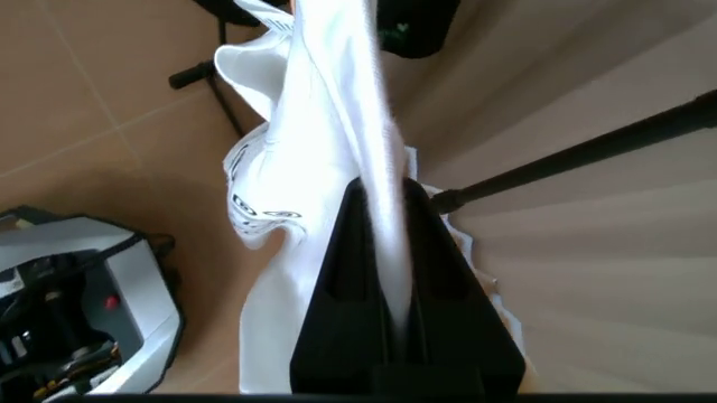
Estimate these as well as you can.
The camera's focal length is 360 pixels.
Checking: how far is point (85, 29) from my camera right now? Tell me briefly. About 110 cm.
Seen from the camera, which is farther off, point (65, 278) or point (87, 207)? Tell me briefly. That would be point (87, 207).
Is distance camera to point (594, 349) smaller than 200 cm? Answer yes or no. Yes
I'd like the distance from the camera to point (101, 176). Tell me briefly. Maybe 105 cm.
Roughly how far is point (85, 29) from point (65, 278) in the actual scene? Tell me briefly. 77 cm or so.
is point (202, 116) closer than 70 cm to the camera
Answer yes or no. No
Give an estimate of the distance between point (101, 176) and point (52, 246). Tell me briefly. Just about 32 cm.
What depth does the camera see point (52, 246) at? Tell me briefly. Estimated at 79 cm.
